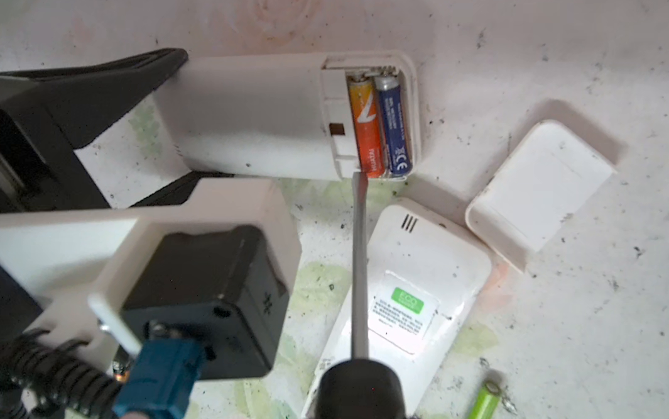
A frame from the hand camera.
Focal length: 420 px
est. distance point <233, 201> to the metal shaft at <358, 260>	4.3 cm
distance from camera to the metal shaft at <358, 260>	13.6 cm
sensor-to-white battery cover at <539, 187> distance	17.7 cm
